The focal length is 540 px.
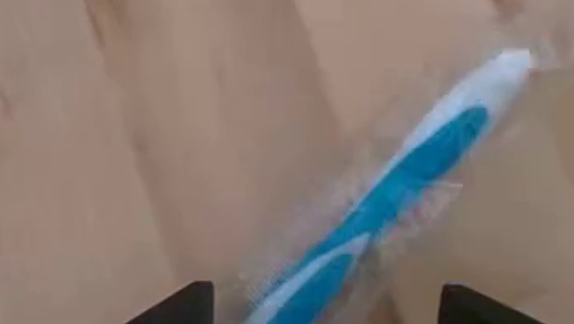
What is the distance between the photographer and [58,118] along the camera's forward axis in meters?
0.136

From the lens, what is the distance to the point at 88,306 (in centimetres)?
12.8

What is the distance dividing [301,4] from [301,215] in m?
0.050

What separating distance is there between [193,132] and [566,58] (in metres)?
0.087

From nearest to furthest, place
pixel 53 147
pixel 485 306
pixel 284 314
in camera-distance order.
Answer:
pixel 485 306 < pixel 284 314 < pixel 53 147

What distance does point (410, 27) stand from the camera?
0.421ft

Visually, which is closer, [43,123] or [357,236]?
[357,236]

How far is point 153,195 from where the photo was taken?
0.130 metres

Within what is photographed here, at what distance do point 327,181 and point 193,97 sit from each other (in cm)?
3.9

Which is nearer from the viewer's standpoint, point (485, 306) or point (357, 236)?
point (485, 306)

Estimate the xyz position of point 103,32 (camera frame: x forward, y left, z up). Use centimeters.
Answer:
(13.8, 4.6, 3.2)

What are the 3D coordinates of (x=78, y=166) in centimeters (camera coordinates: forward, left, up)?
(13.4, 5.2, -0.1)

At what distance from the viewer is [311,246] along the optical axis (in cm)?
12.2

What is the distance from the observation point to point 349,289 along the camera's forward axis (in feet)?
0.391

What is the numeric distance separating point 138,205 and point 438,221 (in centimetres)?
7.1

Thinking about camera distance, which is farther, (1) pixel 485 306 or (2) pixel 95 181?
(2) pixel 95 181

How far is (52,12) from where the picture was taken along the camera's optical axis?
5.56 inches

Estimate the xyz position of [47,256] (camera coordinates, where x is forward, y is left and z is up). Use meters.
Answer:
(0.131, 0.059, -0.023)

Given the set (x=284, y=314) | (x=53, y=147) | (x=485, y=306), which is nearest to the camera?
(x=485, y=306)

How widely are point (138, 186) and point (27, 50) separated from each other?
0.047 metres

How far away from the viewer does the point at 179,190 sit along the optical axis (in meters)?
0.129

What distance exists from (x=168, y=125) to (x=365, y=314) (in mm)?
65

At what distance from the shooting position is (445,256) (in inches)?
4.68
